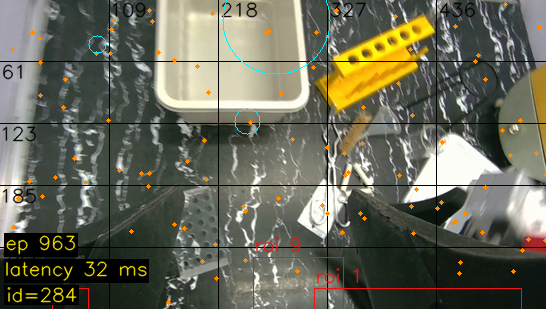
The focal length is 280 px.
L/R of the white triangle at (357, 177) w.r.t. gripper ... right
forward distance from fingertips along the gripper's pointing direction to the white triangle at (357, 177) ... 0.236 meters
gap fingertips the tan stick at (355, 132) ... 0.435 meters
